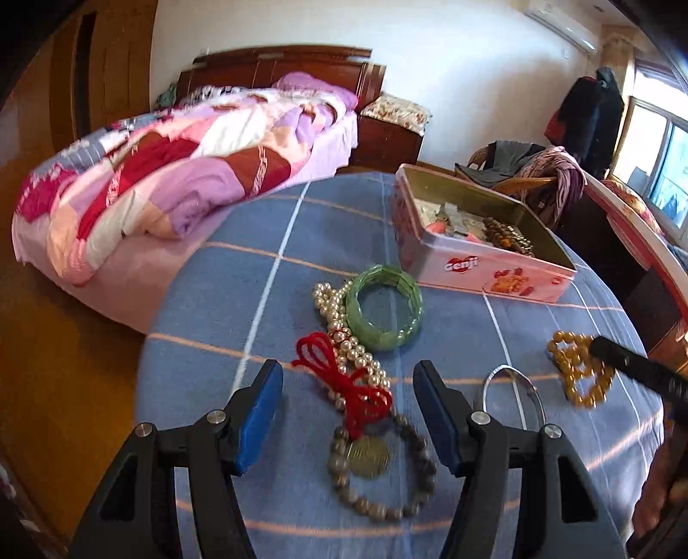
- estimated depth of pixel (x=450, y=122): 187.6 cm.
- more remote of pixel (x=159, y=229) and the coin seen at (x=370, y=456): Pixel (x=159, y=229).
- the pink quilt seen at (x=172, y=185) vs the blue checked cloth seen at (x=280, y=275) farther: The pink quilt.
- the tin seen at (x=486, y=262) distance from viewpoint: 19.5 cm.
- closer to camera (pixel (x=427, y=135) vs pixel (x=348, y=358)): Pixel (x=348, y=358).
- farther target (pixel (x=386, y=218), pixel (x=240, y=333)): Pixel (x=386, y=218).
